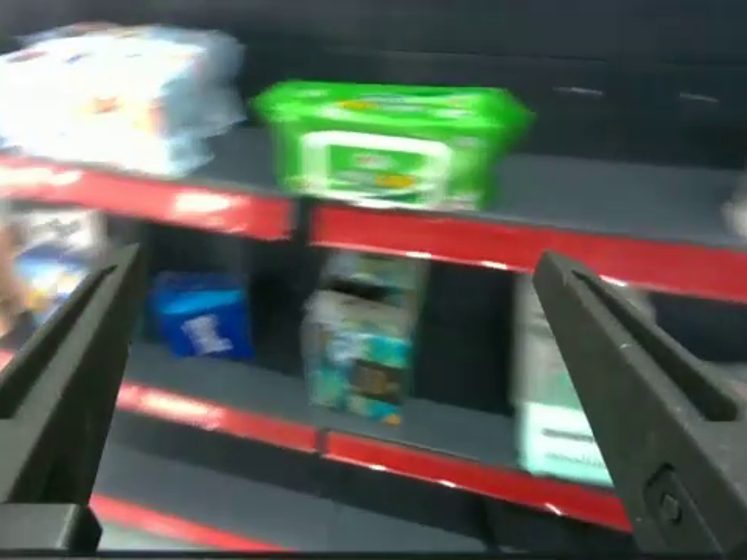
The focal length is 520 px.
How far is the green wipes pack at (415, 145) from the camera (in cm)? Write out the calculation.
Physical size ≈ 19.5 cm
Edge pixels: (276, 141), (504, 149)
Size in the image = √((504 - 276)² + (149 - 141)²) = 228 px
Depth = focal length × physical size / size in the image = 520 × 19.5 / 228 = 44.5 cm
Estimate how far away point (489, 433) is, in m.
0.739
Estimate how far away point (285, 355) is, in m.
0.871
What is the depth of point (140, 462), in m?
1.117
